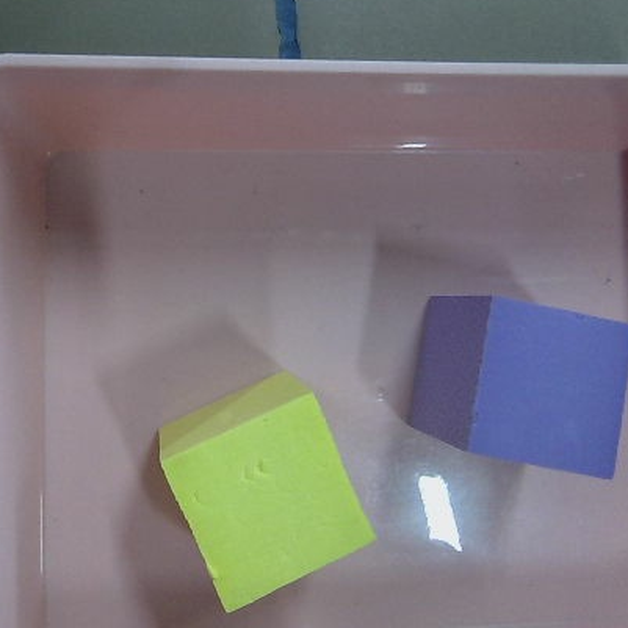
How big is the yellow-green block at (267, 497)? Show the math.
Physical size: about 7.7 cm
Edges: (224, 398), (301, 575)
Size in pixels = sqrt((301 - 224)^2 + (575 - 398)^2) = 193 px
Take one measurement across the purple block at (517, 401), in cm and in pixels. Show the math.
Physical size: about 6.1 cm
Edges: (507, 457), (536, 304)
Size in pixels = sqrt((536 - 507)^2 + (457 - 304)^2) = 156 px
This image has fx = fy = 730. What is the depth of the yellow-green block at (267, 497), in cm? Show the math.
Depth = focal length * physical size / size in pixels = 730 * 7.7 / 193 = 29.1 cm
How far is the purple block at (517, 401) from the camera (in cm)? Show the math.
Depth = focal length * physical size / size in pixels = 730 * 6.1 / 156 = 28.5 cm
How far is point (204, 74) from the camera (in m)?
0.24
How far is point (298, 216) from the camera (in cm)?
34.0
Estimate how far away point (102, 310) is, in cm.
33.0
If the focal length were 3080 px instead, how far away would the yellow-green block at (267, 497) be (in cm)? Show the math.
Depth = focal length * physical size / size in pixels = 3080 * 7.7 / 193 = 122.9 cm
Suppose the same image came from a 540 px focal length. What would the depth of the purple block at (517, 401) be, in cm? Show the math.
Depth = focal length * physical size / size in pixels = 540 * 6.1 / 156 = 21.1 cm
